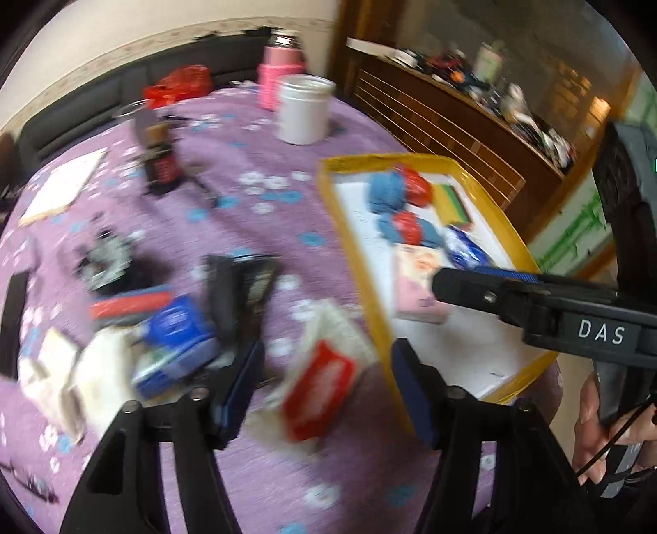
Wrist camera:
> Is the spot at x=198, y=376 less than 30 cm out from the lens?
Yes.
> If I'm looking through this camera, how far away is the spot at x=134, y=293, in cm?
16.8 cm.
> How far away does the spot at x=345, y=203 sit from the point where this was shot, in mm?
310 mm.
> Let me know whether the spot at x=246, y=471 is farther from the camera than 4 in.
Yes.
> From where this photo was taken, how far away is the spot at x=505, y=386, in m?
0.193 m.
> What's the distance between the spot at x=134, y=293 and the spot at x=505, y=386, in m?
0.360 m.
